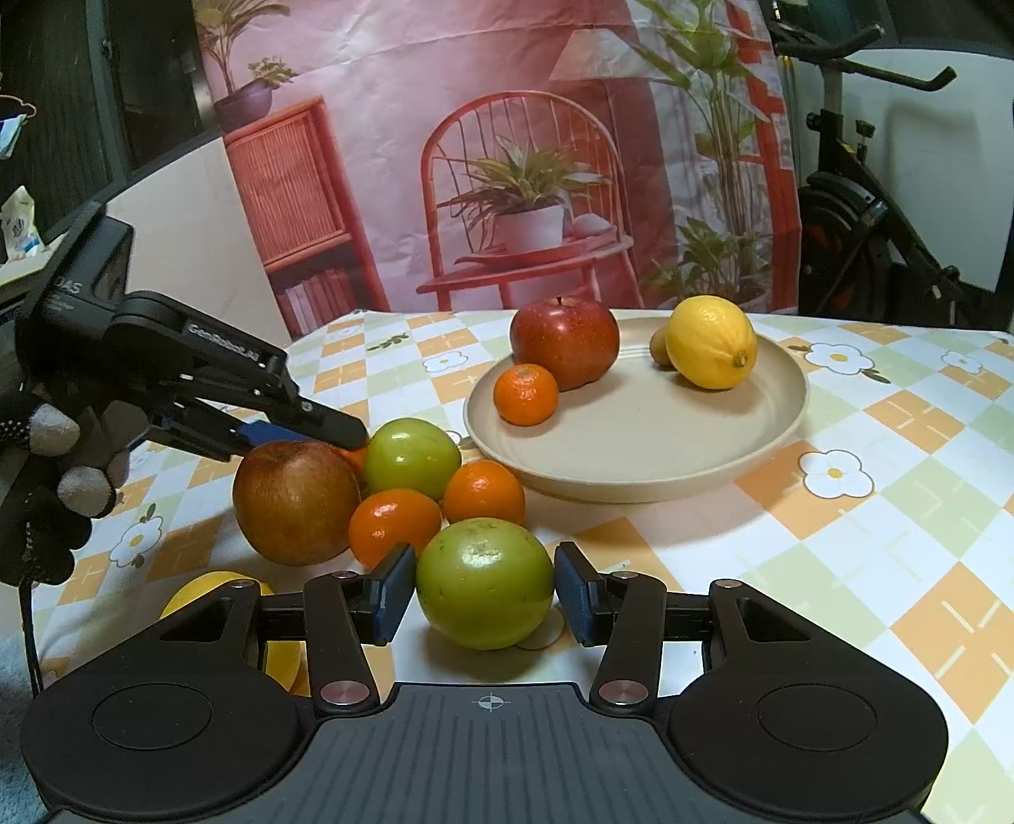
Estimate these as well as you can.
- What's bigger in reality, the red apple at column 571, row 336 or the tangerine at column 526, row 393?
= red apple
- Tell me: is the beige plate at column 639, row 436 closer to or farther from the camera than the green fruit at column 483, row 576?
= farther
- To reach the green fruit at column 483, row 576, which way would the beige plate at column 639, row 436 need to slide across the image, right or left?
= left
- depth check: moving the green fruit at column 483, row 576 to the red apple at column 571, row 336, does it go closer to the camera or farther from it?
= farther
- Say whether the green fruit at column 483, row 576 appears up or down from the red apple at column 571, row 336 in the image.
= down
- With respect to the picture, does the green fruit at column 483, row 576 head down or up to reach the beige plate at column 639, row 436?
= up
